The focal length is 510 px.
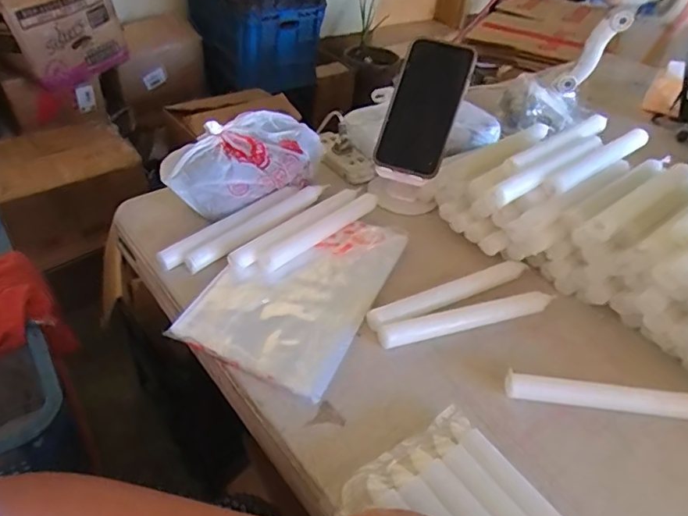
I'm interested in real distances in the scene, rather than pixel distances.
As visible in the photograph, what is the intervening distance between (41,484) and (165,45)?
6.037 feet

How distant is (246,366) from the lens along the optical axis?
450mm

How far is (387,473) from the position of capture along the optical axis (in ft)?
1.257

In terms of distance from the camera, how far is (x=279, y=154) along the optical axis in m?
0.628

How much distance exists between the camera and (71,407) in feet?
4.101

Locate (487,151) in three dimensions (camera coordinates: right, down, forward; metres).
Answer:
(0.193, -0.144, 0.714)

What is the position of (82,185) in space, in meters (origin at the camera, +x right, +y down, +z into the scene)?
(-0.662, -0.183, 1.234)

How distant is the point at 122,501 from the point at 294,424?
0.147 meters

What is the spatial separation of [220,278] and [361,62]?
245.5 centimetres

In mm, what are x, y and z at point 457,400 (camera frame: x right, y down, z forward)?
(99, 127, 455)

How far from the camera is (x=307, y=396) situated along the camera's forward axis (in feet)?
1.430

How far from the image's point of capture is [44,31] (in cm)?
134.5

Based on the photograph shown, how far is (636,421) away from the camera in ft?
1.515

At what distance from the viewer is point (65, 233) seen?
139.4 cm

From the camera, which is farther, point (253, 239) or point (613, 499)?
point (253, 239)

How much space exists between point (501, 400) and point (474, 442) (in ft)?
0.232

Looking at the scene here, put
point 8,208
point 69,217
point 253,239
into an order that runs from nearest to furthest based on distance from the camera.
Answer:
point 253,239, point 8,208, point 69,217

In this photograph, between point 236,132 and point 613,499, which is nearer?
point 613,499

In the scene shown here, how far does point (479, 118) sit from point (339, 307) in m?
0.450

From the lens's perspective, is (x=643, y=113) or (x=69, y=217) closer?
(x=643, y=113)

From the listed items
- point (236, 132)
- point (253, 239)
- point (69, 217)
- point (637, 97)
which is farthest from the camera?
point (69, 217)

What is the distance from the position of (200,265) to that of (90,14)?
126.8cm

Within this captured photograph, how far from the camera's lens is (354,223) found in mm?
627
